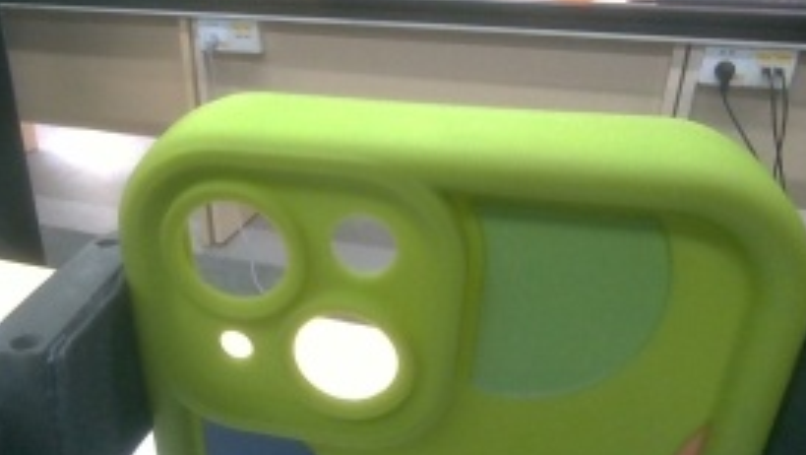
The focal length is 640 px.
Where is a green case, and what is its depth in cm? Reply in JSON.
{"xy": [527, 426], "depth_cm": 7.9}
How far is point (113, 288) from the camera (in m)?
0.081
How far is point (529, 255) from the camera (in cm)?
7.2
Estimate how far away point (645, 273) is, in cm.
7.1
